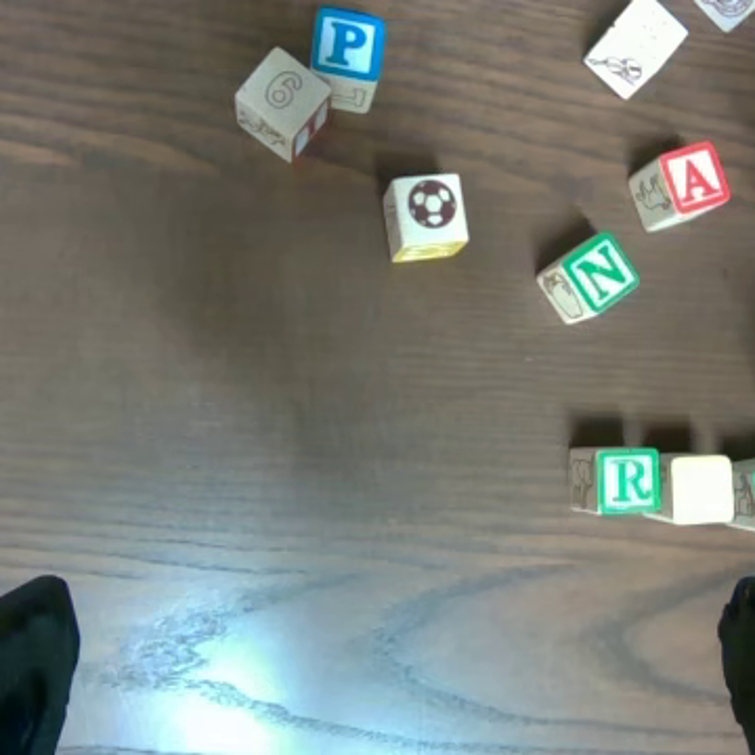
How far must I push the gripper forward so the fingertips line up with the wooden block seen at x=284, y=95? In centimeters, please. Number only. Answer: 24.2
how far is the cube seen at x=590, y=279 in front of gripper along the direction its pointing
In centimeters, please. Number only. Answer: 22.3
Homework: in the wrist camera image, how far above or below the gripper axis is the wooden block seen at x=284, y=95? In centimeters, please. Answer: up by 5.3
Estimate the left/right move needed to align the gripper with the wooden block seen at x=284, y=95. In centimeters, please. Answer: left by 4.6
Give the horizontal offset in the image from the fingertips to the cube seen at x=590, y=279. In centimeters, please. Answer: right by 8.9
